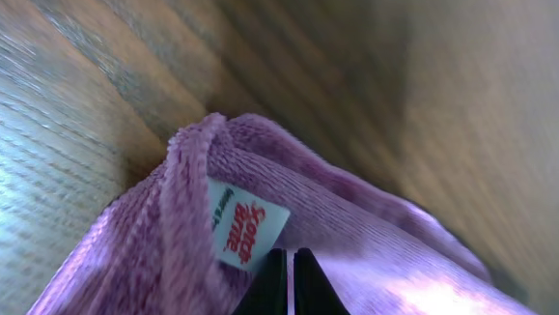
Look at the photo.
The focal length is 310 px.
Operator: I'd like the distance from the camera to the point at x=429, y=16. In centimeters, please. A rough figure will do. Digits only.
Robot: 14
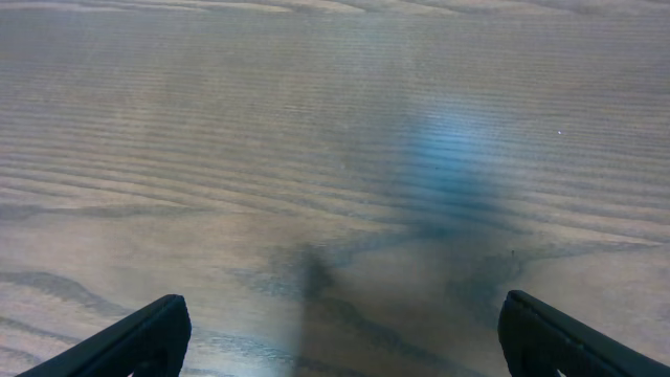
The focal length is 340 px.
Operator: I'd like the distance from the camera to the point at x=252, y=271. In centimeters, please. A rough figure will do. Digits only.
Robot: 19
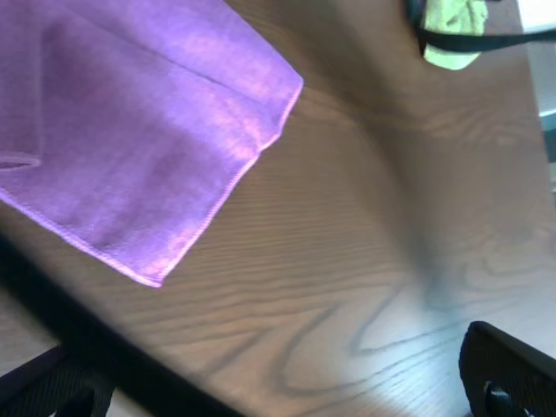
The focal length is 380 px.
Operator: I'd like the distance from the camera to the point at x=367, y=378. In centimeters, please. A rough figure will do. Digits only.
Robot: 37
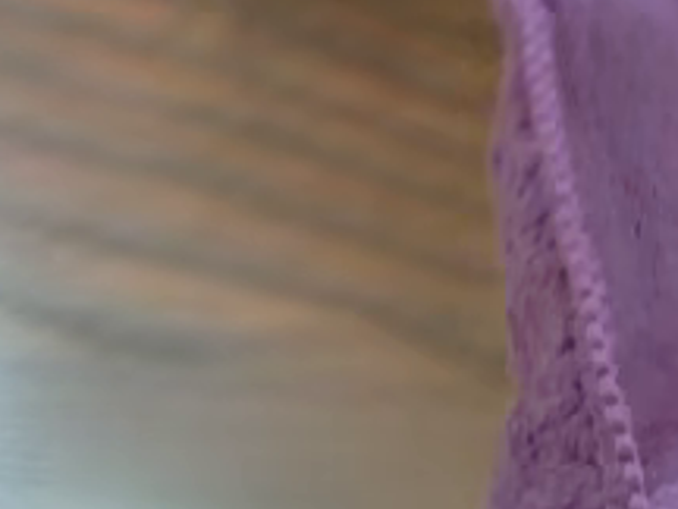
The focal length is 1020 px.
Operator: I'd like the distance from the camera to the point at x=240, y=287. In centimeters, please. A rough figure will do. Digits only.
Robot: 22
